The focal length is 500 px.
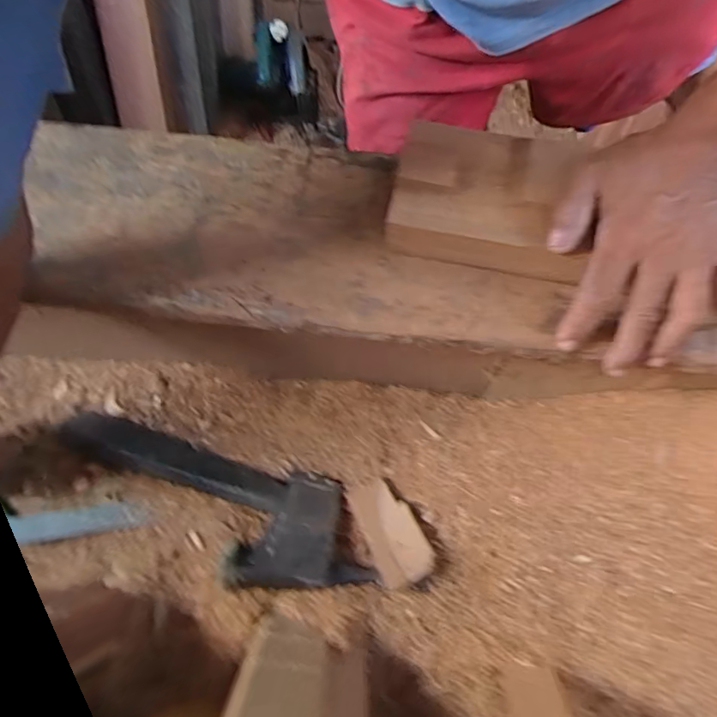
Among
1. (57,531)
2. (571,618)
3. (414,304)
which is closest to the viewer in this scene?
(414,304)

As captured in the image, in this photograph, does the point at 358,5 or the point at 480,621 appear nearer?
the point at 480,621

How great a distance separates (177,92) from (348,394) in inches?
35.63

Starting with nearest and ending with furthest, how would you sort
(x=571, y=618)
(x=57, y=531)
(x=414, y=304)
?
1. (x=414, y=304)
2. (x=571, y=618)
3. (x=57, y=531)

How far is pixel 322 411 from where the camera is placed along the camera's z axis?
556 millimetres

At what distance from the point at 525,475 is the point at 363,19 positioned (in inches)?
19.38

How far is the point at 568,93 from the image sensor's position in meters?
0.657

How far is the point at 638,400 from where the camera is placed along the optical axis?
1.549 ft

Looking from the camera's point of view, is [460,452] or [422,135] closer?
[422,135]

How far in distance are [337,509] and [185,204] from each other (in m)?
0.330

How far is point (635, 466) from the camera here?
0.457 meters

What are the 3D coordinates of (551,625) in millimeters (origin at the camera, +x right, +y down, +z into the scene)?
(165, 228, 426)

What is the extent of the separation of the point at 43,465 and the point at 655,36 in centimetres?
83.6

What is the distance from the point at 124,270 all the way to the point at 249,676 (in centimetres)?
33.8

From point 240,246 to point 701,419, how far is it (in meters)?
0.432

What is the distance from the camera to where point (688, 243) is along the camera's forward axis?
1.092 ft

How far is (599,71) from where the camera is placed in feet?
1.927

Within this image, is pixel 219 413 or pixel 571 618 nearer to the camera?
pixel 571 618

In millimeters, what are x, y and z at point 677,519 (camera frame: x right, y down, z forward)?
(277, 140, 433)

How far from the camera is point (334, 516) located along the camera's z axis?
1.689 ft

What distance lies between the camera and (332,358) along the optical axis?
1.876 feet

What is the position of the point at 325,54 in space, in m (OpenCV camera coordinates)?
(-0.094, -0.866, 1.421)

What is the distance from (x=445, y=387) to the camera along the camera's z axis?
0.547 m
